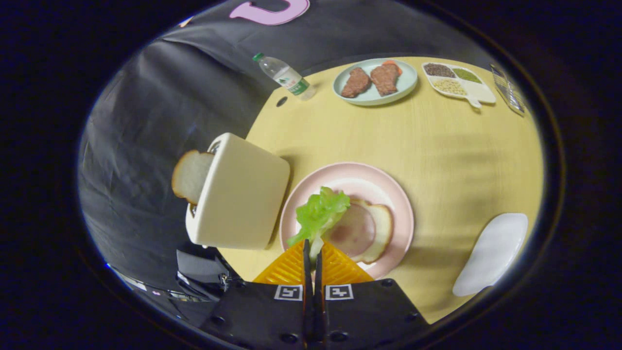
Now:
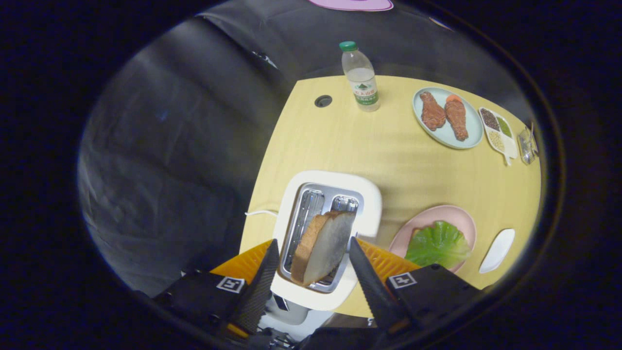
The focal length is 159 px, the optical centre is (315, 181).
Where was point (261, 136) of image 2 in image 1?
hidden
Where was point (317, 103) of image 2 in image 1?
[278, 104]
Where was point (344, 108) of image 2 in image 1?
[293, 102]
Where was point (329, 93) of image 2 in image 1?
[286, 94]
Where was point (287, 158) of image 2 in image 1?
hidden
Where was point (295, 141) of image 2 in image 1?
[258, 135]
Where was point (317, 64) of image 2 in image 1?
hidden
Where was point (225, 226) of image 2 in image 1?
hidden
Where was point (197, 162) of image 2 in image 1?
hidden
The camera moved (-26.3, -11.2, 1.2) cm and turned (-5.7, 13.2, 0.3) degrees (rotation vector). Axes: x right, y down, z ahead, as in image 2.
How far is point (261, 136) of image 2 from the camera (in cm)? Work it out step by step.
In image 1: hidden, so can't triangulate
Estimated depth ≈ 62.5 cm
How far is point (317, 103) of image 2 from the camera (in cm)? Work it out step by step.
In image 1: (278, 104)
Lens distortion: too large to triangulate
Estimated depth ≈ 44.3 cm
